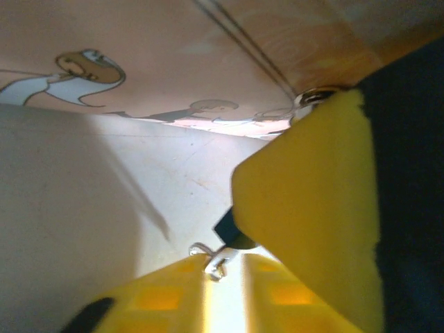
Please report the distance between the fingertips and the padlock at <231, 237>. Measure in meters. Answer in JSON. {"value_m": 0.021}
